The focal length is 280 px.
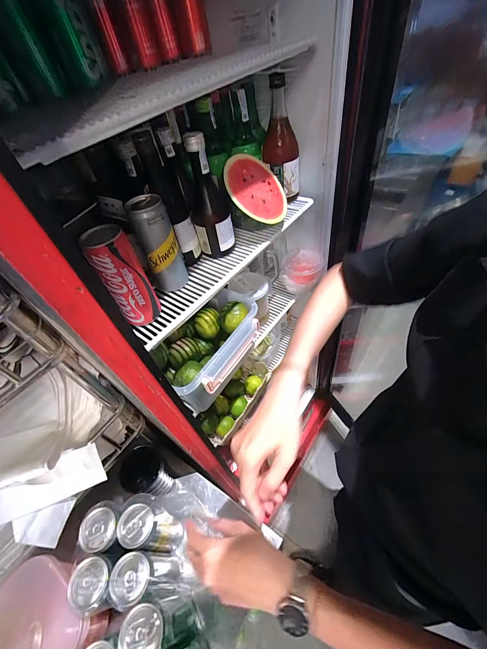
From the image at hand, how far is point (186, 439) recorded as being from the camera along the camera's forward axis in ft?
1.533

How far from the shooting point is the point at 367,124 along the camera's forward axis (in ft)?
1.646

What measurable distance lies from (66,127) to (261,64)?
1.192ft

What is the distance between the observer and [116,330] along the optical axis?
278 mm

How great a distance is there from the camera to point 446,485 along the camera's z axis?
0.215 meters

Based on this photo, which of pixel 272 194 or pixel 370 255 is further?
pixel 272 194

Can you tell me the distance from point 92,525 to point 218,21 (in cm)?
82.0

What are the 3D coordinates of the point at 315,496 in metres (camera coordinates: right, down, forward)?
(0.304, 0.725, 1.173)

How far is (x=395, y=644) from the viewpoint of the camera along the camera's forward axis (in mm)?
252

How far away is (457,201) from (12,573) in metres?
2.009

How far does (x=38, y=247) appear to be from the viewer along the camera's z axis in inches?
7.78

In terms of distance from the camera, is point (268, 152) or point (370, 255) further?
point (268, 152)

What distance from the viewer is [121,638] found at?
0.330 metres

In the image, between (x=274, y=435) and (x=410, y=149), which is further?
(x=410, y=149)

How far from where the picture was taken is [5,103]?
42.8 cm

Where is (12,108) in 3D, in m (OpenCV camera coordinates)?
(-0.362, -0.339, 0.437)

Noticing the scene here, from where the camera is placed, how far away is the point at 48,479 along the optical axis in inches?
17.02

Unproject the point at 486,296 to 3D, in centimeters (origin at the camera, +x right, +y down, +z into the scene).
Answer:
(20.3, -2.3, 23.2)

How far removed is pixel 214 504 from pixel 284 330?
0.565 metres

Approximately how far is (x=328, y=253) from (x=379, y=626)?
25.42 inches

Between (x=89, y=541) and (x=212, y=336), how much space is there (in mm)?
392

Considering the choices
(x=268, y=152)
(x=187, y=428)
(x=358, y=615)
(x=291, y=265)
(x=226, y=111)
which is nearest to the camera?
(x=358, y=615)

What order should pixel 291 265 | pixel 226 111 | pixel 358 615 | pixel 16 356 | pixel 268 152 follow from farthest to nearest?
1. pixel 291 265
2. pixel 268 152
3. pixel 226 111
4. pixel 16 356
5. pixel 358 615
